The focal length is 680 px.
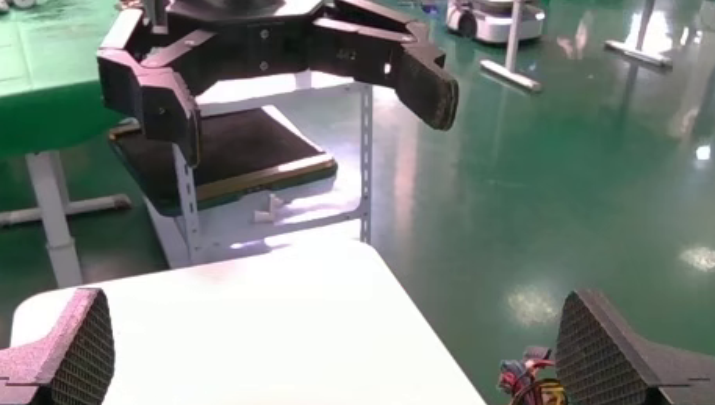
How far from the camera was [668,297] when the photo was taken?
202.8 cm

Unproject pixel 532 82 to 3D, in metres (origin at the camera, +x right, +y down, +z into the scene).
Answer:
(0.830, -0.570, 3.447)

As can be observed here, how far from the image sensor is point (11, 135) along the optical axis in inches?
48.00

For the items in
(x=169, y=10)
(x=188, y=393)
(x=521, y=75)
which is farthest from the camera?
(x=521, y=75)

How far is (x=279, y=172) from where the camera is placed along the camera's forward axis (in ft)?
5.644

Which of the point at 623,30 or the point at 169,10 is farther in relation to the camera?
the point at 623,30

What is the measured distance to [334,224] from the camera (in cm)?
170.9

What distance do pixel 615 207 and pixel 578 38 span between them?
201.8 cm

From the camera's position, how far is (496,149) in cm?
289.9

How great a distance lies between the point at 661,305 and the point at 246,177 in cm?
121.9

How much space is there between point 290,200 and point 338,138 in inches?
44.17

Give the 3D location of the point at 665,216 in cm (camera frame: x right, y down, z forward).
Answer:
(103.9, 5.4, 243.0)

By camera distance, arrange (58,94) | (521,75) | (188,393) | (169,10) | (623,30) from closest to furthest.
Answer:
1. (169,10)
2. (188,393)
3. (58,94)
4. (521,75)
5. (623,30)

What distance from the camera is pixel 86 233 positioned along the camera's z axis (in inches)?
93.19

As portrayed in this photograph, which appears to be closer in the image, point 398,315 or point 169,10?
point 169,10

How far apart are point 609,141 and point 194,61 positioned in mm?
2873

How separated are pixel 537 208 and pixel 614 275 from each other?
0.427 m

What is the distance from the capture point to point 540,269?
2.137m

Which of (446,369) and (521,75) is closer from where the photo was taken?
(446,369)

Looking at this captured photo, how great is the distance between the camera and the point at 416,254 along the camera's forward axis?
7.247 ft

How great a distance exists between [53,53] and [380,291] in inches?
34.19

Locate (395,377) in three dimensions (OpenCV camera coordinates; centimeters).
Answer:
(4.8, 23.2, 89.4)

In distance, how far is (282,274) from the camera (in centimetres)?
109.9
